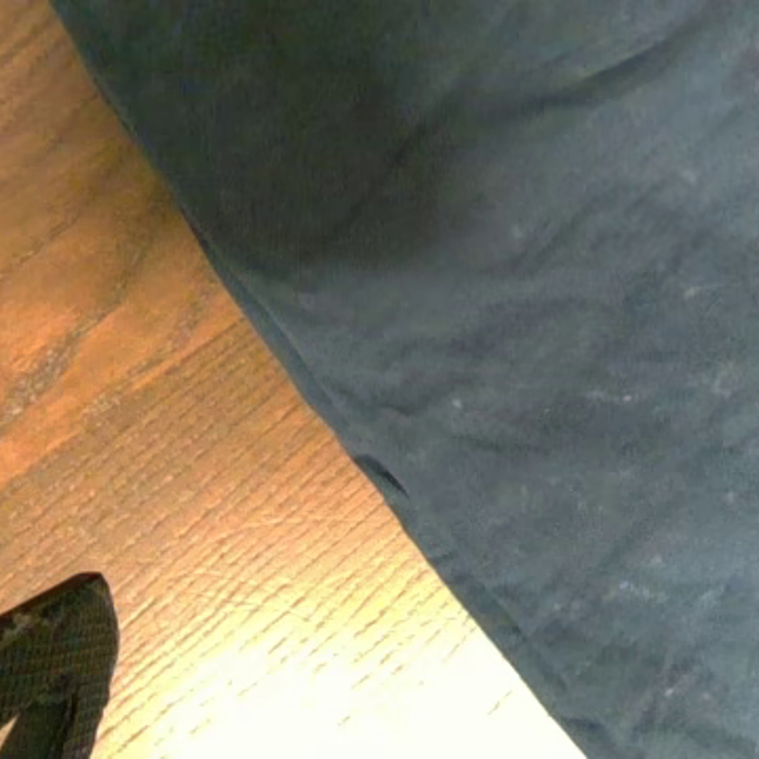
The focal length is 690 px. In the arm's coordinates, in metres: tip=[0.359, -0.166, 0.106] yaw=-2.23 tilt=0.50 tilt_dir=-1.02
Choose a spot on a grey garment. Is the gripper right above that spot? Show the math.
Grey garment: pixel (669, 260)
Spot straight below the gripper: (375, 508)
Gap right in the picture ≈ 0.088 m
Gap up in the picture ≈ 0.076 m
Picture right, in the arm's axes = (cos(yaw), sin(yaw)) = (cos(-2.23), sin(-2.23)) = (-0.612, -0.790)
Picture up, in the arm's axes = (-sin(yaw), cos(yaw)) = (0.790, -0.612)
Move = gap right · picture right + gap up · picture up = 0.088 · (-0.612, -0.790) + 0.076 · (0.790, -0.612) = (0.006, -0.116) m
Goal = tip + move = (0.359, -0.166) + (0.006, -0.116) = (0.365, -0.282) m
Length of the move = √(0.006² + (-0.116)²) = 0.116 m
Lined up (within 0.02 m)? 0.116 ≥ 0.02, so no
